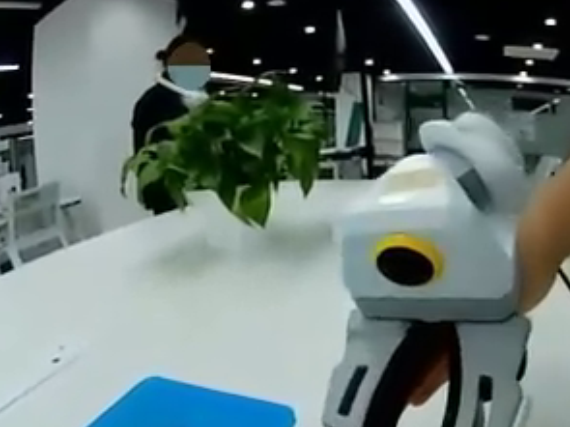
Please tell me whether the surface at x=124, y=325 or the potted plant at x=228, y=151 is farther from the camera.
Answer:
potted plant at x=228, y=151
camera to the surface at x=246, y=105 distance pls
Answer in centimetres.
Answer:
78.1
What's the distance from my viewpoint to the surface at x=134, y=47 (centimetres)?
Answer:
330.8
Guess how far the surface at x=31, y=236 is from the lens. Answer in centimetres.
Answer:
246.4
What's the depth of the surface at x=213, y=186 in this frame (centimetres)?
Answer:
70.0
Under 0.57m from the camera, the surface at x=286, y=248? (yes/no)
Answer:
no
